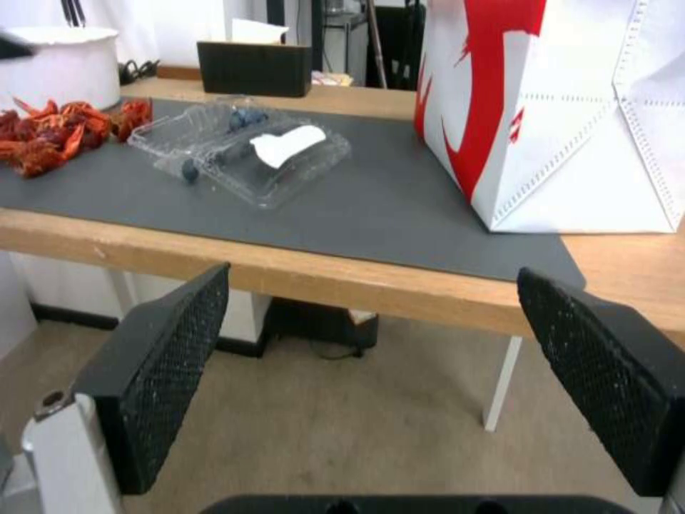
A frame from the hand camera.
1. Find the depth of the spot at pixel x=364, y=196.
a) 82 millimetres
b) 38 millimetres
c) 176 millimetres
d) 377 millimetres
d
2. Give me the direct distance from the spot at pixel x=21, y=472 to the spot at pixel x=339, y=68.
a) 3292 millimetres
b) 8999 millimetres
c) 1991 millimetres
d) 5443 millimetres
c
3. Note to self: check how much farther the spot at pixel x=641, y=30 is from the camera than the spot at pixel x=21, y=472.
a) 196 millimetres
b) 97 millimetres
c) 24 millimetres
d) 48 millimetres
a
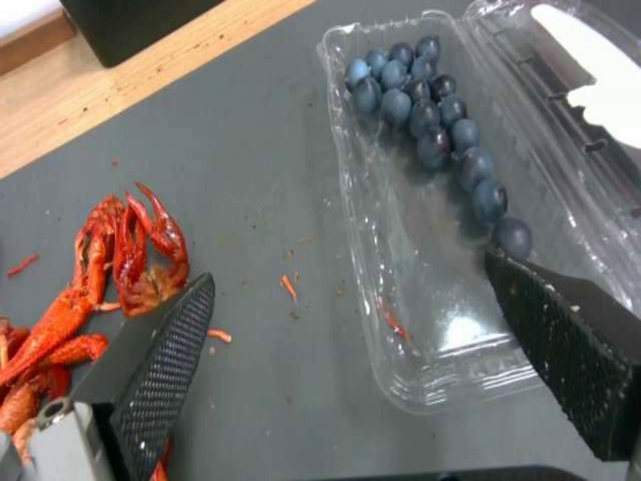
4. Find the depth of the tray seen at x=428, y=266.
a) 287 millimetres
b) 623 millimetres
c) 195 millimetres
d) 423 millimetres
c
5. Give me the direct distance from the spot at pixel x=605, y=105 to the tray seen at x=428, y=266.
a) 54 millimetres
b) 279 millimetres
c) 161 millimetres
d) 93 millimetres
c
